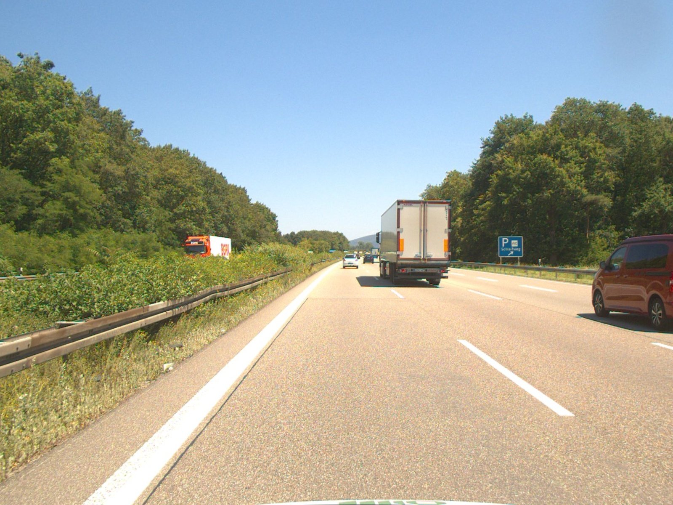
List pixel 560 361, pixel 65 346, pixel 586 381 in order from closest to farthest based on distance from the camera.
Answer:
pixel 65 346 → pixel 586 381 → pixel 560 361

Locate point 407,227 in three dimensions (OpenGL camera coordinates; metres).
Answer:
(3.29, 1.11, -31.39)

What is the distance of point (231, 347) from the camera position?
11.1 meters

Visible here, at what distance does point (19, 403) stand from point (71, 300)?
149 inches

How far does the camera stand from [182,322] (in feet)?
42.0

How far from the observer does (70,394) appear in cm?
619

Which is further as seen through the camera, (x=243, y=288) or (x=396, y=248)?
(x=396, y=248)

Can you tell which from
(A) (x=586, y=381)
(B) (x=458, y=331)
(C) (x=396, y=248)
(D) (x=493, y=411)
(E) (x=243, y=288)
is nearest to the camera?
(D) (x=493, y=411)

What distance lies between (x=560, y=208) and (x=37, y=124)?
58.0 m

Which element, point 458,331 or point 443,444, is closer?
point 443,444

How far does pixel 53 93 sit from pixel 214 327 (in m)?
71.3

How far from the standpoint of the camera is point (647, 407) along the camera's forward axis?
6.84 m

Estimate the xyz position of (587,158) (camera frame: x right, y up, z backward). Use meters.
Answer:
(29.10, 10.39, -77.82)

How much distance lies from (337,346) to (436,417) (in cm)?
505

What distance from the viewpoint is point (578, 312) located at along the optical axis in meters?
18.2

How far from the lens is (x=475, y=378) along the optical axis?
328 inches

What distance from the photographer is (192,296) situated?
13.2 m

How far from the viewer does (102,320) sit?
837 centimetres

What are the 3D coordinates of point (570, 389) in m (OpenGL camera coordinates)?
(2.66, -1.49, -7.64)

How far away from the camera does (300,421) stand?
20.3 feet

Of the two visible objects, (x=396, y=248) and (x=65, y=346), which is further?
(x=396, y=248)

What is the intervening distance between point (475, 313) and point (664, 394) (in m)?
10.3

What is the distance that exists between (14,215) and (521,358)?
7143cm
